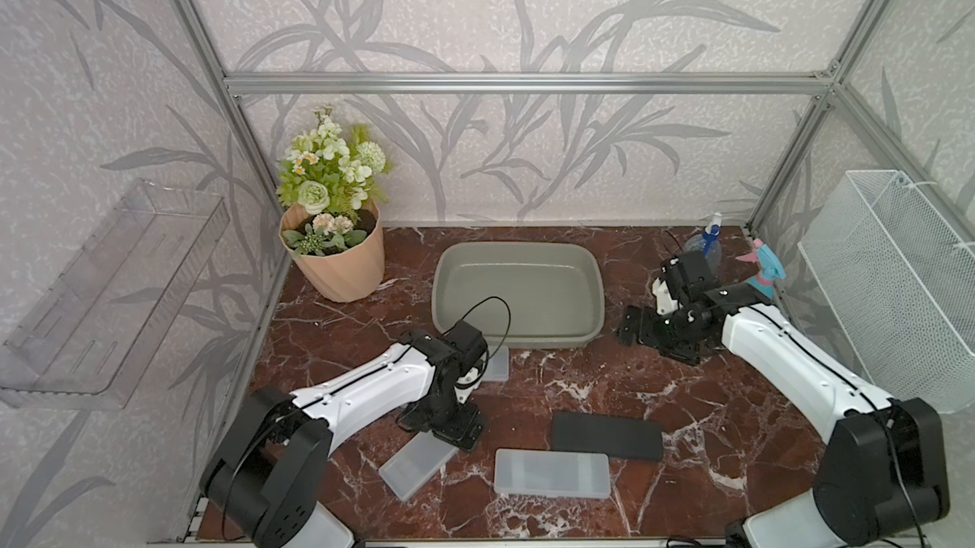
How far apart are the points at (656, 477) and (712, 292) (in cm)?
38.8
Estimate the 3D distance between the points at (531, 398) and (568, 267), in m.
0.34
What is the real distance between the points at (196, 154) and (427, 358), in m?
0.65
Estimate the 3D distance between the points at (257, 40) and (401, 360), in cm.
70.9
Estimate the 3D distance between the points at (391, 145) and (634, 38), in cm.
55.0
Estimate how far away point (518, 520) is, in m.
0.80
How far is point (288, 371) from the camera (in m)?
0.98
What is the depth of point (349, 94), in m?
1.00
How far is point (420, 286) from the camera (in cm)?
111.6
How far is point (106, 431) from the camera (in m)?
0.71
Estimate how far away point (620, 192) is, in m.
1.22
